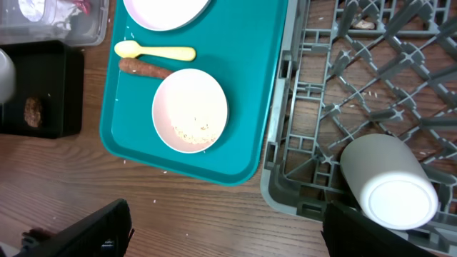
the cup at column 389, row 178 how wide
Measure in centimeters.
6.5 centimeters
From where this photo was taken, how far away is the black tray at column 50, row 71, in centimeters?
49.2 centimeters
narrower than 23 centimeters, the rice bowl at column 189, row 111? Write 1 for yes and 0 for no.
1
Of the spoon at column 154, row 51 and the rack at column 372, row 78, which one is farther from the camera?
The spoon
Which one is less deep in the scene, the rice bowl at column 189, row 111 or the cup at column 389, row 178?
The cup
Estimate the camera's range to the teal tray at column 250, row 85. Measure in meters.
0.347 meters
